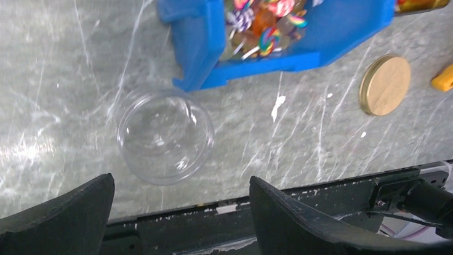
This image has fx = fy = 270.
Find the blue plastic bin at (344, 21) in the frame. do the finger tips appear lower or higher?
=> In the frame, the finger tips appear lower than the blue plastic bin at (344, 21).
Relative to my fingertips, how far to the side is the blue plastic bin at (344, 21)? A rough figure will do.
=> It comes to 5 inches right.
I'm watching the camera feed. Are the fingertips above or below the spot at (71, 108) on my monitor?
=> In the image, the fingertips are below the spot at (71, 108).
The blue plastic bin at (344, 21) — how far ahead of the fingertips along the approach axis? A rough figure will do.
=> Estimated 6 inches.
